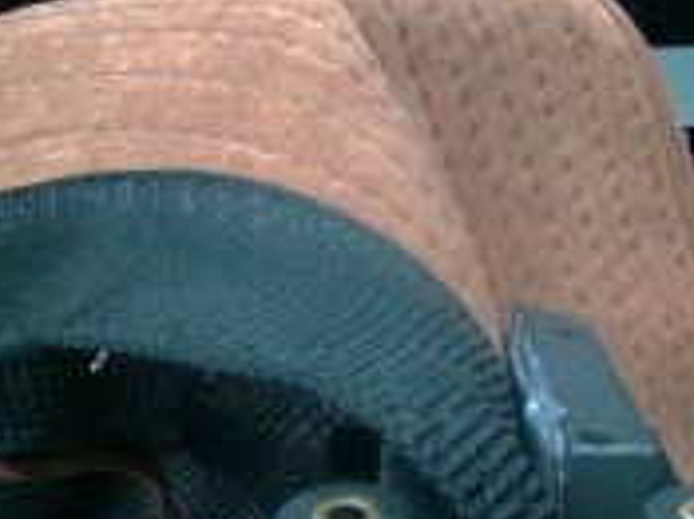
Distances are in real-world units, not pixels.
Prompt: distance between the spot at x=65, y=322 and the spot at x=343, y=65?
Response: 2.5 inches.

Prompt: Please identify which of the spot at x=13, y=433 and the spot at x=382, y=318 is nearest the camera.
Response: The spot at x=382, y=318.

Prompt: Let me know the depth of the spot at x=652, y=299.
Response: 6.6 inches.

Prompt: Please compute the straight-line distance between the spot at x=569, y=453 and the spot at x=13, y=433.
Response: 3.6 inches.

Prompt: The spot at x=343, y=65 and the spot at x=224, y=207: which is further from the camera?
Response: The spot at x=343, y=65.

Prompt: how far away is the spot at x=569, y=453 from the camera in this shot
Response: 3.1 inches.

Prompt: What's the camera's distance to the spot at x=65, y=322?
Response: 3.8 inches.

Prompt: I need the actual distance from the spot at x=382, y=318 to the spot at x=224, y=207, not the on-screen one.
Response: 1.0 inches.

